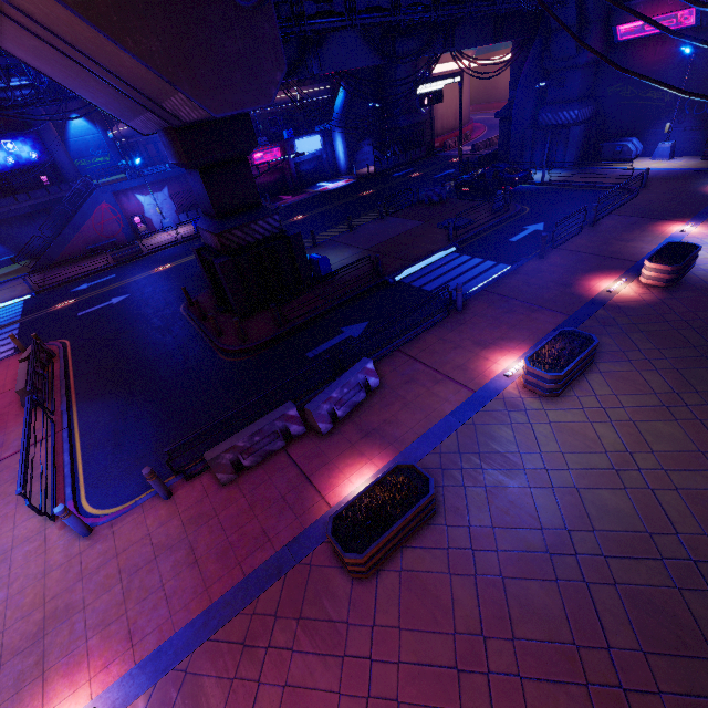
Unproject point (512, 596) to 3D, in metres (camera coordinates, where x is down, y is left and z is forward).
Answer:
(4.09, -2.67, 5.96)

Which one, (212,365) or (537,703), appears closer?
(537,703)

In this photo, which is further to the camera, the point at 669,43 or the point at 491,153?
the point at 491,153

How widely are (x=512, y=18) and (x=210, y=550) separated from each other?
114 feet

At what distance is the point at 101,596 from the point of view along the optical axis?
282 inches

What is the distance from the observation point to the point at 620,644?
527 centimetres

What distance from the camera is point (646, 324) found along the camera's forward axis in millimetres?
10914

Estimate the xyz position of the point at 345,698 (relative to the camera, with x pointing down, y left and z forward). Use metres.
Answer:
(5.18, 0.12, 5.32)

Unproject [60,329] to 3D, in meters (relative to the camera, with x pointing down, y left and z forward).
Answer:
(-1.36, 16.04, 19.33)

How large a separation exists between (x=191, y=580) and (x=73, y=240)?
112ft

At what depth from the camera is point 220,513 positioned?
821 centimetres

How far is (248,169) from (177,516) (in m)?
13.2

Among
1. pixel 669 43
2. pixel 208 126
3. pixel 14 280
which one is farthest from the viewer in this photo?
pixel 14 280

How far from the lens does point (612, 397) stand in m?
8.91

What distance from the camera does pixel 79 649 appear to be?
21.2 ft

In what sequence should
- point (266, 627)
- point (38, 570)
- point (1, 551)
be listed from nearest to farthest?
1. point (266, 627)
2. point (38, 570)
3. point (1, 551)

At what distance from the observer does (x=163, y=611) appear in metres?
6.75

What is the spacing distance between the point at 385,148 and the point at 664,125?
27.1 m

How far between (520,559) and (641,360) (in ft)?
22.8

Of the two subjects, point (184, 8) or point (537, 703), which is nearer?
point (537, 703)

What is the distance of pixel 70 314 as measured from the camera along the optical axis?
2081cm

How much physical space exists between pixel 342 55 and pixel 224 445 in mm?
20480

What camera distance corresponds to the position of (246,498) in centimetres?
843
